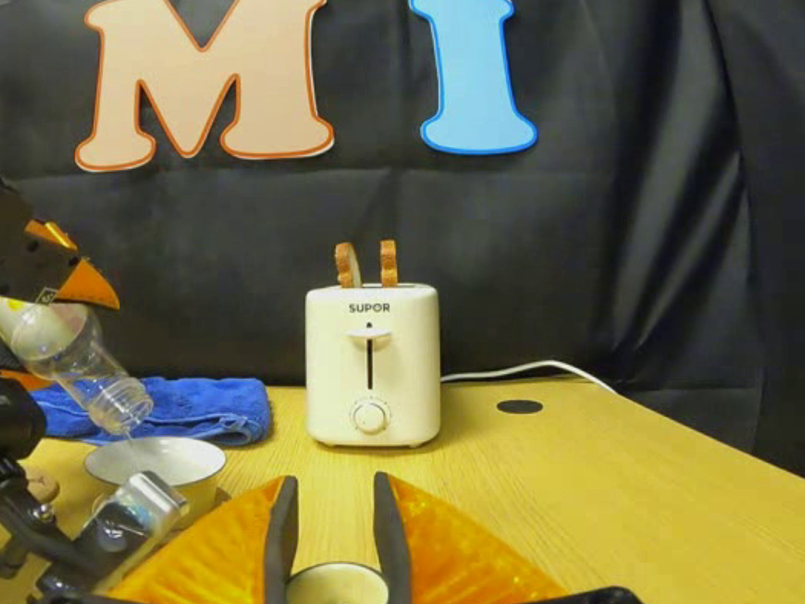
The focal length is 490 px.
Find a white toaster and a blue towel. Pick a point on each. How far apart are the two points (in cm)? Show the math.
White toaster: at (371, 322), depth ≈ 43.6 cm
Blue towel: at (213, 411), depth ≈ 47.1 cm
Gap in the image plane ≈ 19.4 cm
Depth gap = 47.1 − 43.6 = 3.5 cm
Total distance = √(gap in the image plane² + depth gap²) = √(19.4² + 3.5²) = 19.7 cm
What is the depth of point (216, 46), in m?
0.641
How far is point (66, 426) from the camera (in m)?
0.429
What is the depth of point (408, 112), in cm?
65.7
